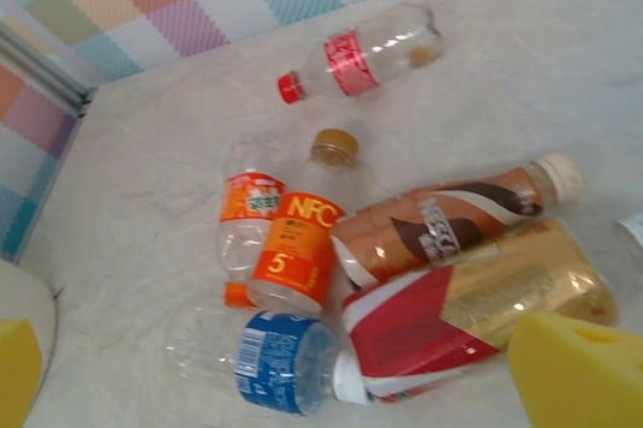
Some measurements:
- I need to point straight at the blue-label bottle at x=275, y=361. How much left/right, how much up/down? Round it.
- 0 cm to the right / 18 cm down
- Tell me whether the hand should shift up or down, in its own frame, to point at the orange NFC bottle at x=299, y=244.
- down
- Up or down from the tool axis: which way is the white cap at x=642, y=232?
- down
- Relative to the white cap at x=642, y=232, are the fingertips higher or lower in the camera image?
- lower
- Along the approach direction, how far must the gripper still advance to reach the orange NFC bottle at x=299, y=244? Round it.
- approximately 22 cm
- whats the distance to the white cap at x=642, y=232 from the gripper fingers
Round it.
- approximately 25 cm
